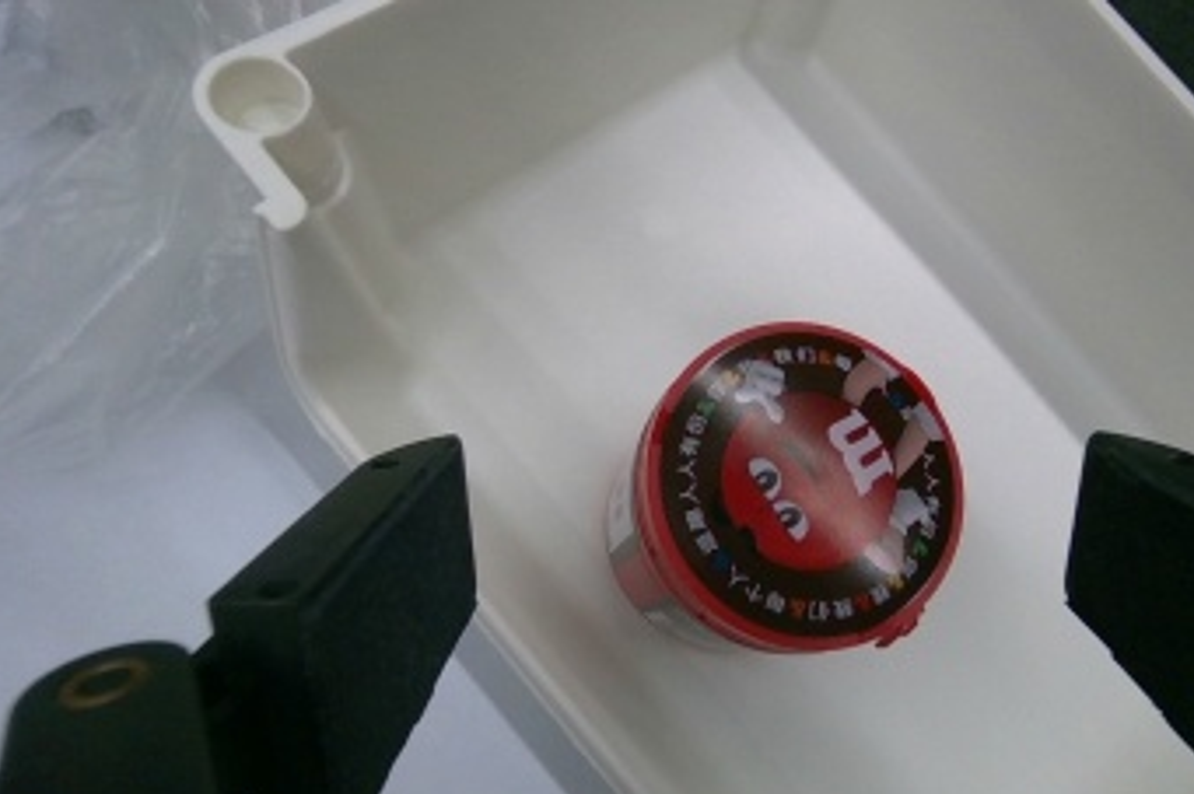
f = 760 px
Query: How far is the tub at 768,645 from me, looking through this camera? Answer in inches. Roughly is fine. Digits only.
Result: 6
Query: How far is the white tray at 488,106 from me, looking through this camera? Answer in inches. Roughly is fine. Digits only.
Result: 8
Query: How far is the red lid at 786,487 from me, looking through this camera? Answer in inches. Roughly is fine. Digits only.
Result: 6
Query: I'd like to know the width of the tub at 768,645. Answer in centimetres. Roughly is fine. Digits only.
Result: 7
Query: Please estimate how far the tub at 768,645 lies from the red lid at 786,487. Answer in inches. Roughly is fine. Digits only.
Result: 1
